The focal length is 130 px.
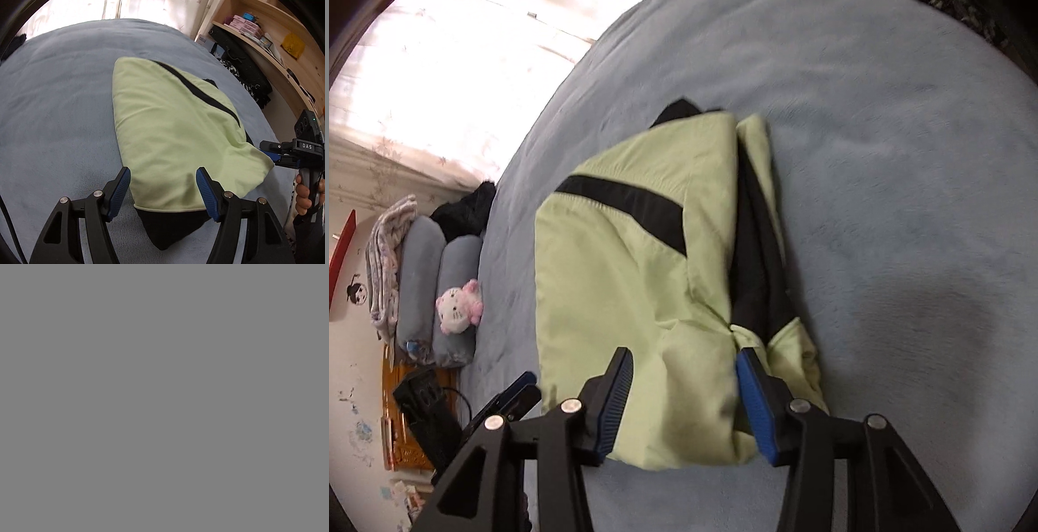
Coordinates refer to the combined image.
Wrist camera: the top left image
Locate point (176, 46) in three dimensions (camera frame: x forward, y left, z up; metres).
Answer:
(0.475, -0.071, 0.436)

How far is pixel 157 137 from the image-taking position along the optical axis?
0.147 m

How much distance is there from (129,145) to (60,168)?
0.110 m

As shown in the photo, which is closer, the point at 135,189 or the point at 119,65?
the point at 135,189

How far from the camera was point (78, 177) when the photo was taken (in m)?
0.134

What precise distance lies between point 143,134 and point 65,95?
19.1 cm

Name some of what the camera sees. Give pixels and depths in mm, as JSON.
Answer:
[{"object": "blue-grey bed cover", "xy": [57, 114], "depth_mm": 162}, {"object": "light green garment", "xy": [166, 122], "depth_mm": 159}]

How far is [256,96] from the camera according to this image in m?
0.673

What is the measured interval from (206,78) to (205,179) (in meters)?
0.352

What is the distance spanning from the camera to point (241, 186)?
152 millimetres

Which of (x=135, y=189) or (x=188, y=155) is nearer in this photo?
(x=135, y=189)

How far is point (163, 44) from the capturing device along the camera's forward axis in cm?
44.0

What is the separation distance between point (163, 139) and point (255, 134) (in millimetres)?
337

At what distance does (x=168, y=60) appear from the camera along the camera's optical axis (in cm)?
36.9

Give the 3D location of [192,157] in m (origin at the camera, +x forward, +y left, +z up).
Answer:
(0.153, -0.039, -0.024)

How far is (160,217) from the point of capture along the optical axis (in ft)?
0.415

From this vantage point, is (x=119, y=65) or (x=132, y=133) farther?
(x=119, y=65)

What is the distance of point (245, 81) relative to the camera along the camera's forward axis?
2.288ft
